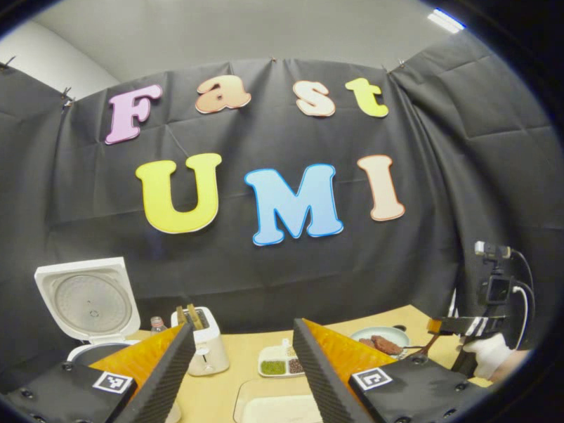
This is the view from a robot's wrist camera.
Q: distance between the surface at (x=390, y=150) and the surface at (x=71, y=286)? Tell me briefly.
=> 137.7 cm
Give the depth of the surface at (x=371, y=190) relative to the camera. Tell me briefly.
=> It's roughly 98.4 cm from the lens.
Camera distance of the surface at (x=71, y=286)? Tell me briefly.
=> I'd estimate 34.2 cm.
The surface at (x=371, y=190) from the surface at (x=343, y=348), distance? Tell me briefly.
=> I get 98.3 cm.
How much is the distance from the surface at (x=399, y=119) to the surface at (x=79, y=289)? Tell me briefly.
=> Looks like 155.8 cm.
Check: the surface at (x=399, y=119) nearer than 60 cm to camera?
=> No.
